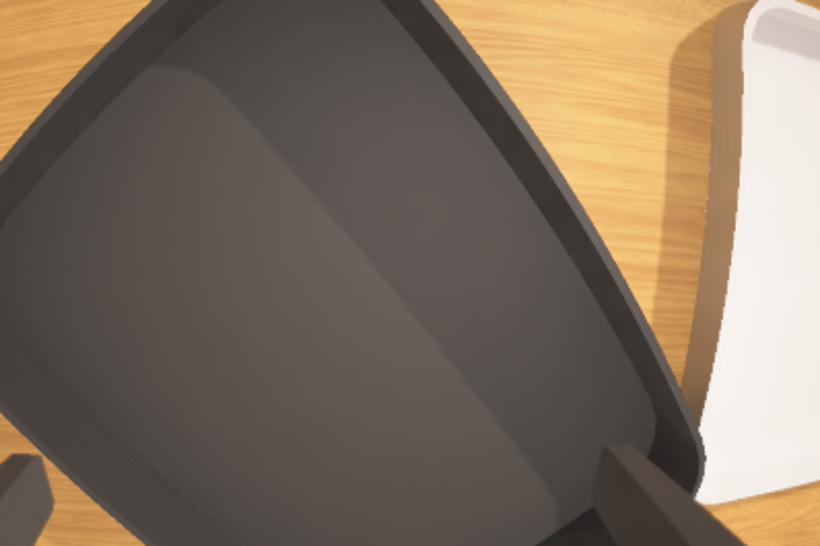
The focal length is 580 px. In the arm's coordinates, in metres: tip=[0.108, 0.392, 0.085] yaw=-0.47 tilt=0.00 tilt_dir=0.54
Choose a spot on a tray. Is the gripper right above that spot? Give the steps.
Tray: at (316, 326)
Going straight down, the gripper lands at: (319, 285)
Error right in the image ≈ 0.000 m
Error up in the image ≈ -0.017 m
Image right, in the arm's axes = (cos(yaw), sin(yaw)) = (cos(-0.47), sin(-0.47)) = (0.892, -0.453)
Image up, in the arm's axes = (-sin(yaw), cos(yaw)) = (0.453, 0.892)
Move = error right × image right + error up × image up = 0.000 × (0.892, -0.453) + (-0.017) × (0.453, 0.892) = (-0.008, -0.015) m
New position = tip + move = (0.108, 0.392) + (-0.008, -0.015) = (0.100, 0.377) m
Length of the move = √((-0.008)² + (-0.015)²) = 0.017 m
Lined up (within 0.02 m)? 0.017 < 0.02, so yes
